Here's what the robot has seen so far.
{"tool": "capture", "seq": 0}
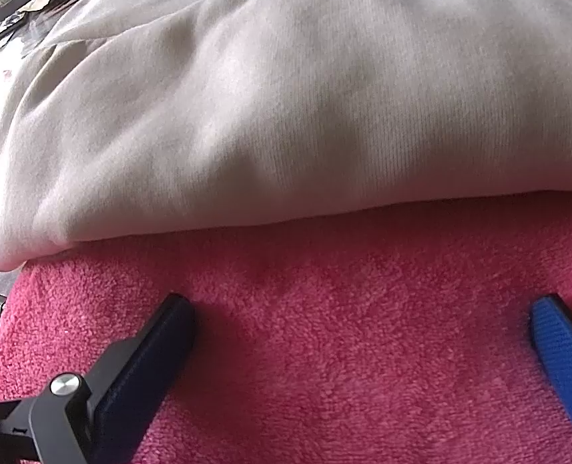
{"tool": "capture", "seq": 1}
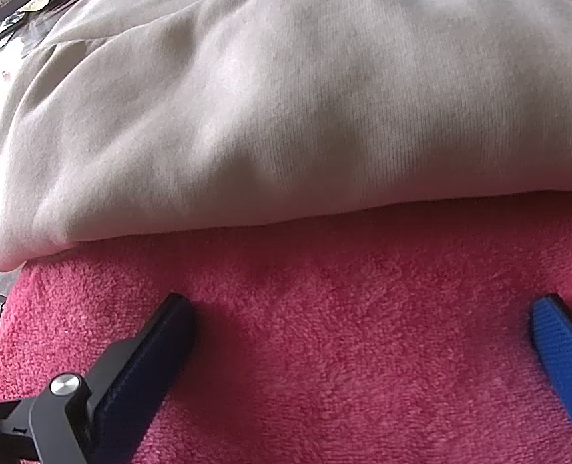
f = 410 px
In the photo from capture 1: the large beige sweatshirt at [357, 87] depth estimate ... 4.8in
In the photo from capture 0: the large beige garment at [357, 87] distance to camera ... 4.8in
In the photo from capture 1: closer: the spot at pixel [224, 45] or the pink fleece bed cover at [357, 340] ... the pink fleece bed cover at [357, 340]
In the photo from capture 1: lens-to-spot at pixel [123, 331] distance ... 5.8in
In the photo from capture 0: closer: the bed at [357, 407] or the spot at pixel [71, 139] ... the bed at [357, 407]
